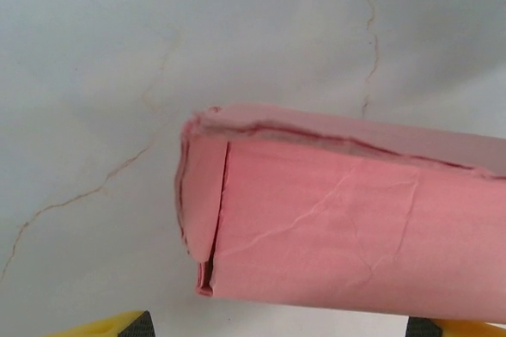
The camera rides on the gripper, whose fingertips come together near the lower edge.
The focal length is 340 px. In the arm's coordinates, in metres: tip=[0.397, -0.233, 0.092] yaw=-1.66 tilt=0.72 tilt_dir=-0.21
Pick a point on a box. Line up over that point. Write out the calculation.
Box: at (369, 236)
Spot straight below the gripper: (266, 313)
Error right in the image ~ 0.013 m
Error up in the image ~ 0.019 m
Image right, in the arm's axes = (cos(yaw), sin(yaw)) = (cos(-1.66), sin(-1.66)) = (-0.089, -0.996)
Image up, in the arm's axes = (-sin(yaw), cos(yaw)) = (0.996, -0.089)
Move = error right * image right + error up * image up = 0.013 * (-0.089, -0.996) + 0.019 * (0.996, -0.089) = (0.018, -0.015) m
Goal = tip + move = (0.397, -0.233) + (0.018, -0.015) = (0.415, -0.248) m
Length of the move = sqrt(0.018**2 + (-0.015)**2) = 0.023 m
Lined up before the move (within 0.02 m)? 0.023 >= 0.02, so no
